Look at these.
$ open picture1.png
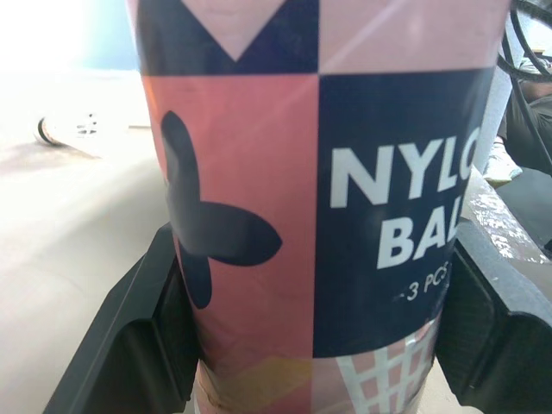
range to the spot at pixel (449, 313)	6.8 centimeters.
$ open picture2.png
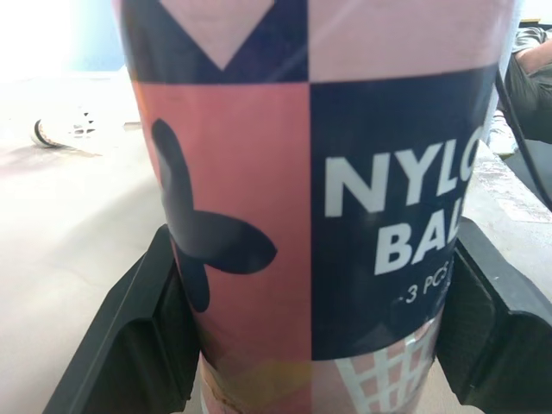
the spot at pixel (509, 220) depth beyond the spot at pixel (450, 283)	10.7 centimeters.
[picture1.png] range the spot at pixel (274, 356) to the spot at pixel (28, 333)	11.1 centimeters.
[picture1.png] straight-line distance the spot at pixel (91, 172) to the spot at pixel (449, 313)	25.7 centimeters.
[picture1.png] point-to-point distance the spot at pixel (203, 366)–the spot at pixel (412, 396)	4.4 centimeters.
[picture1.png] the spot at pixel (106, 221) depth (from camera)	19.3 centimeters.
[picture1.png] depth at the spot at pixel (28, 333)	12.0 centimeters.
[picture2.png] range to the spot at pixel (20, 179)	24.0 centimeters.
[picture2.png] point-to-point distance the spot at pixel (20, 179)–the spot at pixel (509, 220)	31.1 centimeters.
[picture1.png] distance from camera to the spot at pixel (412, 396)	6.9 centimeters.
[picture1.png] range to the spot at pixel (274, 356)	5.7 centimeters.
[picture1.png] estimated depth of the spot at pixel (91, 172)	25.3 centimeters.
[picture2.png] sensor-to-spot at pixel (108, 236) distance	17.1 centimeters.
